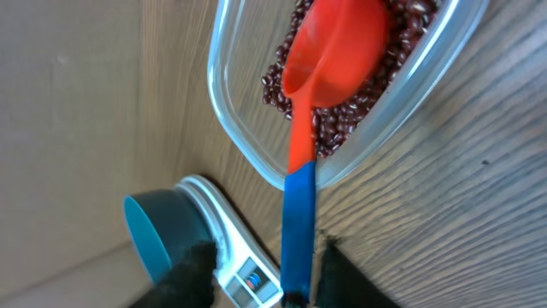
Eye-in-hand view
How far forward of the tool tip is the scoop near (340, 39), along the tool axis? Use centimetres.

approx. 7.3 centimetres

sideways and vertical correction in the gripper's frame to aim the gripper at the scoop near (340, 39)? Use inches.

right by 1.3 inches and up by 2.6 inches

